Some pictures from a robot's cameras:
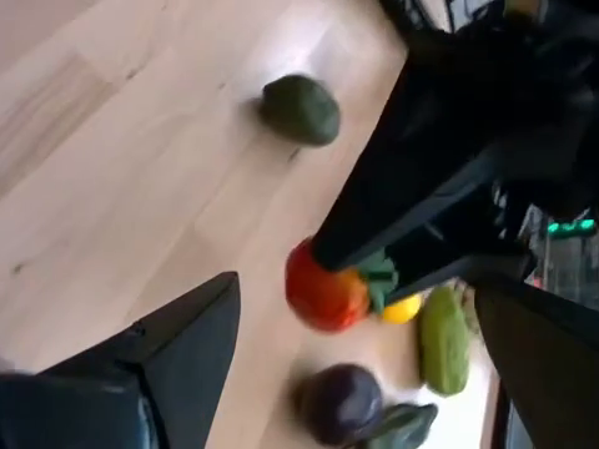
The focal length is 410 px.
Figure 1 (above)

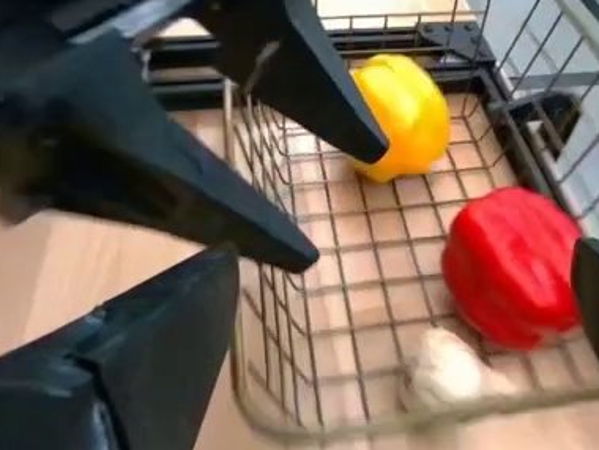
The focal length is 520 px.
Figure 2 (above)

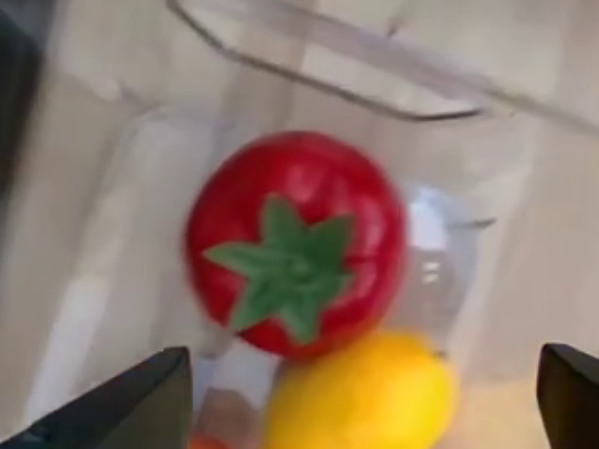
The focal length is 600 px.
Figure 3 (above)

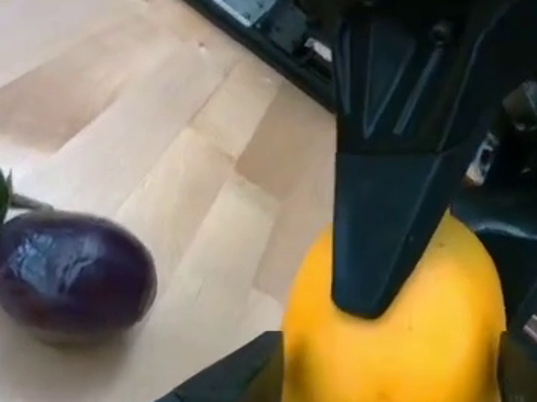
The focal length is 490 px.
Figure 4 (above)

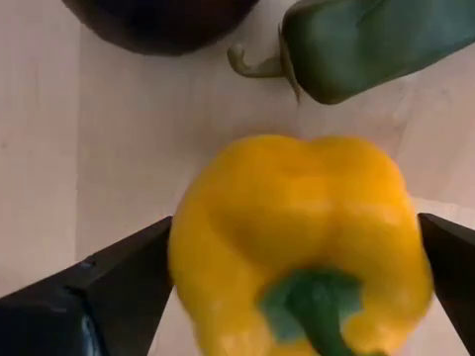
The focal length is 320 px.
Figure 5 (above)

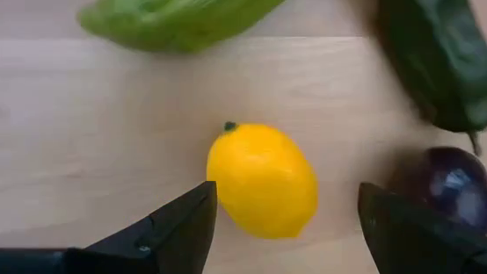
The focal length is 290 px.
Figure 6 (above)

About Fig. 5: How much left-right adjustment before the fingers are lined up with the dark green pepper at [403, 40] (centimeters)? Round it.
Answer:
3 to the right
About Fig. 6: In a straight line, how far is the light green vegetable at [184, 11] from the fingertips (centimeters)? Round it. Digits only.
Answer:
8
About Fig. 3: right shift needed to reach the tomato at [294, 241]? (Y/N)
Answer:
N
